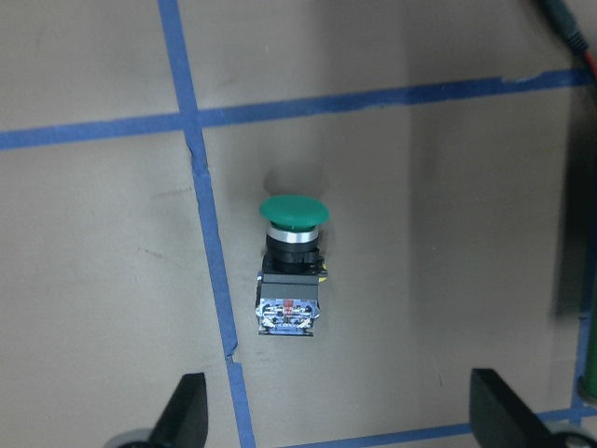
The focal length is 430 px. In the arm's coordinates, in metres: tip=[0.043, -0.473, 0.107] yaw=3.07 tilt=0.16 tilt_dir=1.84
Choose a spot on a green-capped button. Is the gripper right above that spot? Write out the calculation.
Green-capped button: pixel (291, 212)
Where the gripper would land: (315, 288)
Offset right in the image ≈ -0.012 m
Offset up in the image ≈ 0.044 m
Image right, in the arm's axes = (cos(yaw), sin(yaw)) = (cos(3.07), sin(3.07)) = (-0.997, 0.072)
Image up, in the arm's axes = (-sin(yaw), cos(yaw)) = (-0.072, -0.997)
Move = offset right · image right + offset up · image up = -0.012 · (-0.997, 0.072) + 0.044 · (-0.072, -0.997) = (0.009, -0.045) m
Target = tip + move = (0.043, -0.473) + (0.009, -0.045) = (0.052, -0.518) m
Length of the move = √(0.009² + (-0.045)²) = 0.046 m
Lined up (within 0.02 m)? 0.046 ≥ 0.02, so no
